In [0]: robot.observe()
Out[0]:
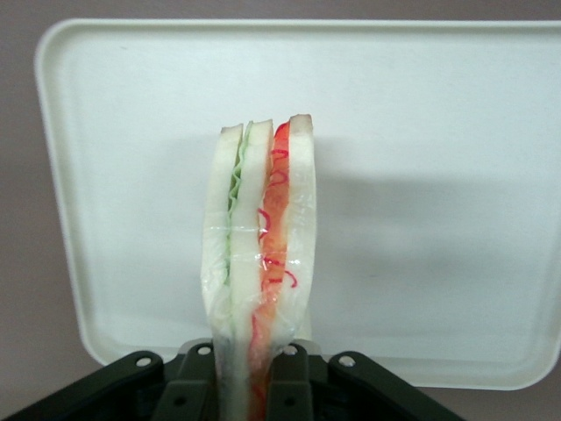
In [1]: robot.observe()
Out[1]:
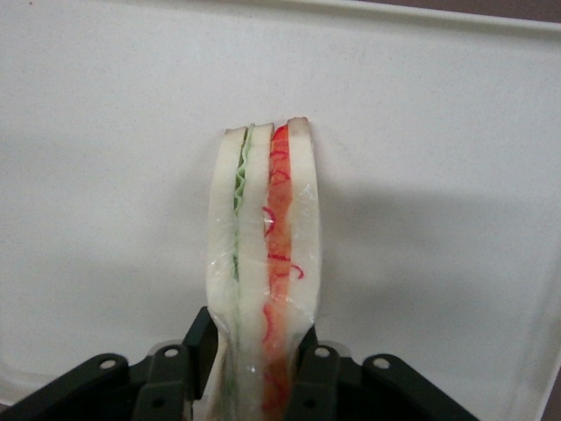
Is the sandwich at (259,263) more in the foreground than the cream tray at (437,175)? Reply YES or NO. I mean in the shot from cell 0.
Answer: YES
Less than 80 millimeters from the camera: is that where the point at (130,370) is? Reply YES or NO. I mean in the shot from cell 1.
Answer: NO
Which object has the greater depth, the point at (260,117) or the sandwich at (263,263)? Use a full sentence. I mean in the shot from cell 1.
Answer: Of the pair the point at (260,117) and the sandwich at (263,263), the one farther out is the point at (260,117).
